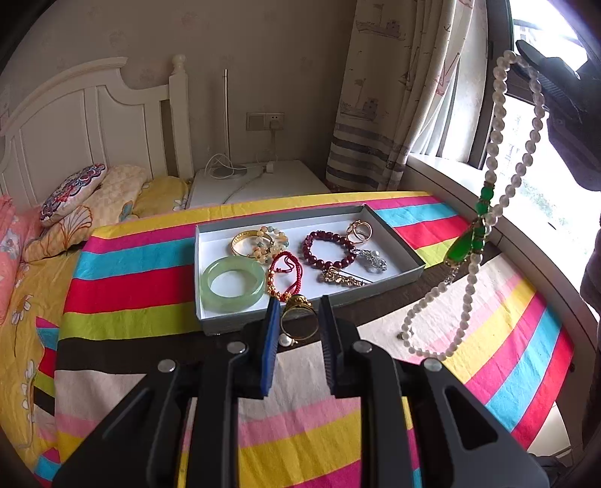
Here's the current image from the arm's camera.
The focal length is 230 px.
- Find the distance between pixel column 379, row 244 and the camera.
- 35.6 centimeters
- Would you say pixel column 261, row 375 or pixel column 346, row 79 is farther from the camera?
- Pixel column 346, row 79
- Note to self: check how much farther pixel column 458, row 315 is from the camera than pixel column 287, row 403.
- 8.0 centimeters
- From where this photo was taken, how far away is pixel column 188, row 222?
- 37.2 centimeters
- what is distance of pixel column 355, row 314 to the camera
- 25.2 centimeters
